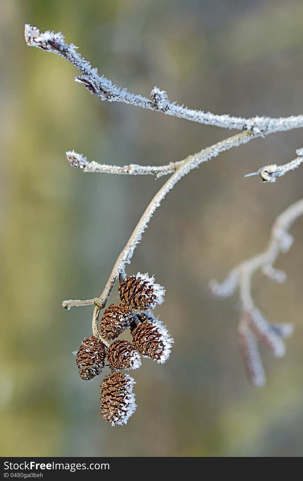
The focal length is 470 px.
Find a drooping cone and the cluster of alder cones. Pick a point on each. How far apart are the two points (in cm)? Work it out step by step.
Drooping cone: at (117, 398), depth ≈ 14.0 cm
Cluster of alder cones: at (123, 349), depth ≈ 14.0 cm
Offset across the image ≈ 1.5 cm
Depth offset = 14.0 − 14.0 = 0.0 cm
Distance = √(offset across the image² + depth offset²) = √(1.5² + 0.0²) = 1.5 cm
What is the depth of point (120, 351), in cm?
13.9
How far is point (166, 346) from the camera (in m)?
0.138
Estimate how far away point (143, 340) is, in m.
0.139
